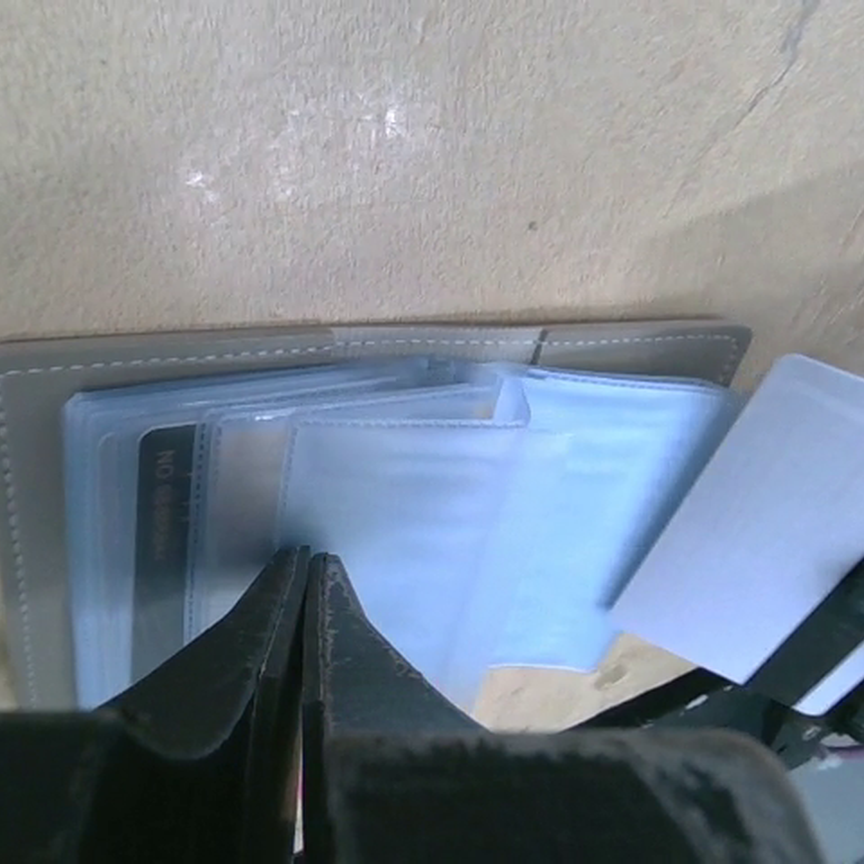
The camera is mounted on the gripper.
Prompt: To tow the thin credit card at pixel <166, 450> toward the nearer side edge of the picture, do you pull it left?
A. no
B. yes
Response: B.

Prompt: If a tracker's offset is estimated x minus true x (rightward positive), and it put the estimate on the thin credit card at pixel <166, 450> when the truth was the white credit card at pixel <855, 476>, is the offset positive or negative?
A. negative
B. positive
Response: A.

